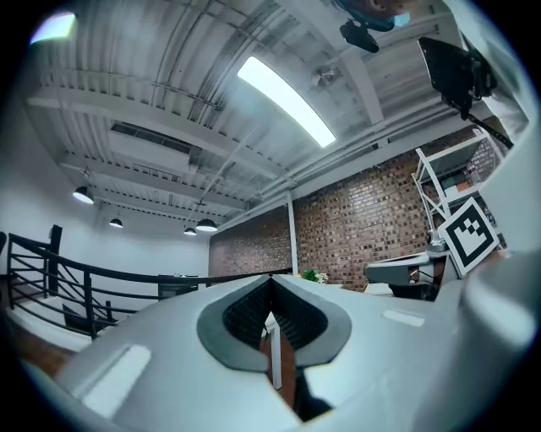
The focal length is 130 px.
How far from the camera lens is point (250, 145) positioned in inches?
80.52

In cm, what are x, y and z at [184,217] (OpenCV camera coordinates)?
(-346.7, 10.2, 461.8)

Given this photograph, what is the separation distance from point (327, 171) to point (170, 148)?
2.74 metres

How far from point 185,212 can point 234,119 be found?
430.0 centimetres

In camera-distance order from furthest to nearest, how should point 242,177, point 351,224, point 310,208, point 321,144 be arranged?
1. point 242,177
2. point 310,208
3. point 351,224
4. point 321,144

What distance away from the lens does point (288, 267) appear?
2.51 meters

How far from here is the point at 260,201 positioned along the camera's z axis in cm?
393.0

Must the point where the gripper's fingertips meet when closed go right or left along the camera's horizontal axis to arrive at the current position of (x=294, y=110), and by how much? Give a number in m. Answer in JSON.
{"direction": "right", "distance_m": 0.211}

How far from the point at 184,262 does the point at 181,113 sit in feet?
19.62

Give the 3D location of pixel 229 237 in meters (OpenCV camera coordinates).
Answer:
(-1.612, 0.902, 4.872)

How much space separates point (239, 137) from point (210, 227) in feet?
6.72

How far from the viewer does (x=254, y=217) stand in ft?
12.48

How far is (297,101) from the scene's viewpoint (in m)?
0.88

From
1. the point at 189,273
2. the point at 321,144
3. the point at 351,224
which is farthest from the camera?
the point at 189,273

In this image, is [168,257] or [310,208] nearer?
[310,208]

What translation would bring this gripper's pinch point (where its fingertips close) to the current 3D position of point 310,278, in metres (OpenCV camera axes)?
(0.465, 0.693, 1.265)

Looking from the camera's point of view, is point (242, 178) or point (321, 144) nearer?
point (321, 144)

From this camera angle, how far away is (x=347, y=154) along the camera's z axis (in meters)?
1.73

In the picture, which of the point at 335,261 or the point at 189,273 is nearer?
the point at 335,261

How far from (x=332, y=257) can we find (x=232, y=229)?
3773 millimetres

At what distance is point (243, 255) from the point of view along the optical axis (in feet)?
12.83

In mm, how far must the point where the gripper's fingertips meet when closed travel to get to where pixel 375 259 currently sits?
2050

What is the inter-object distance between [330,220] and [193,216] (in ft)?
16.28

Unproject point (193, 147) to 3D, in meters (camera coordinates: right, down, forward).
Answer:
(-1.295, -1.152, 1.835)

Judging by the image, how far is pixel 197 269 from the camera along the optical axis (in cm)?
543.6

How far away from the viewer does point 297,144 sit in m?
2.05

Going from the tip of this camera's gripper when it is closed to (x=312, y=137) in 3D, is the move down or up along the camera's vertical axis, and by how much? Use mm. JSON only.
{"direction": "up", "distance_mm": 908}
